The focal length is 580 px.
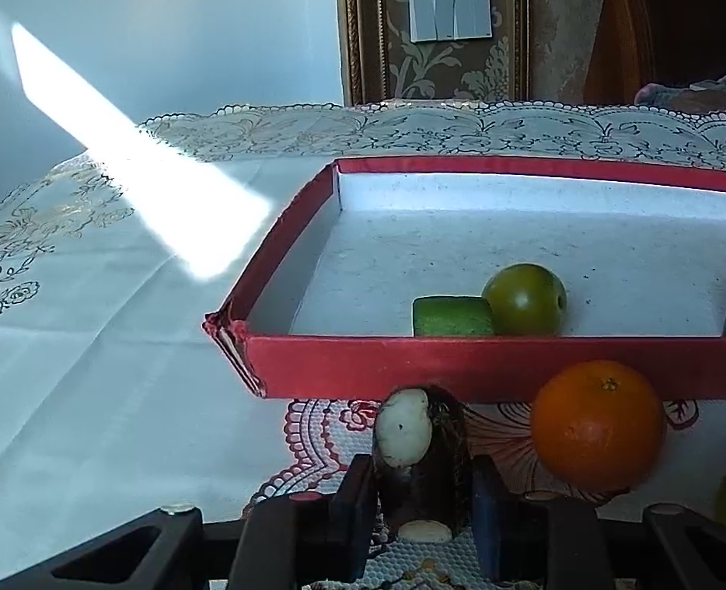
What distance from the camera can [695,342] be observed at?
17.1cm

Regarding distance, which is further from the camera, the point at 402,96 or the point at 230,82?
the point at 402,96

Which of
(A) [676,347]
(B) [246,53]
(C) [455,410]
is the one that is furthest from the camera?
(B) [246,53]

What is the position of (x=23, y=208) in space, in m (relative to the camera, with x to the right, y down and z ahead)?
(-0.312, -0.082, 0.465)

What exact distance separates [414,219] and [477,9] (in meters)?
0.756

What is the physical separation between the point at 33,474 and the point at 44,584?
5.81 inches

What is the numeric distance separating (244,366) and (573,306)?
0.491ft

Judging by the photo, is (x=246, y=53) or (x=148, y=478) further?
(x=246, y=53)

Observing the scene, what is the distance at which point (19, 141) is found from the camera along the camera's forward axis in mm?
711

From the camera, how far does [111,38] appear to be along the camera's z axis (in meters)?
0.725

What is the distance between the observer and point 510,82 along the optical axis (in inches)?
40.76

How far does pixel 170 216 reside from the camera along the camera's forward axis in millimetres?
395

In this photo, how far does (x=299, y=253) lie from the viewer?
29.1 cm

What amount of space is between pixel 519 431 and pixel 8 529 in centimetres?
18.1

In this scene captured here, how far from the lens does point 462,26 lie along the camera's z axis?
0.924 metres

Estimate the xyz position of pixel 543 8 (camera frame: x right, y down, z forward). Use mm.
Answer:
(360, -602, 1067)

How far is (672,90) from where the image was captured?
3.613 feet

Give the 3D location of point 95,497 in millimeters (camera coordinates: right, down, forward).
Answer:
(-93, 67, 177)

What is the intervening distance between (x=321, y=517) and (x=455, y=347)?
0.302ft

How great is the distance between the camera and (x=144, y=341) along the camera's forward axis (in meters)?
0.257

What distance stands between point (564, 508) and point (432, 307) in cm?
11.7

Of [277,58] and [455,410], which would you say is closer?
[455,410]

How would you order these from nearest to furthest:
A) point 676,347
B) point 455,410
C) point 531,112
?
point 455,410 < point 676,347 < point 531,112
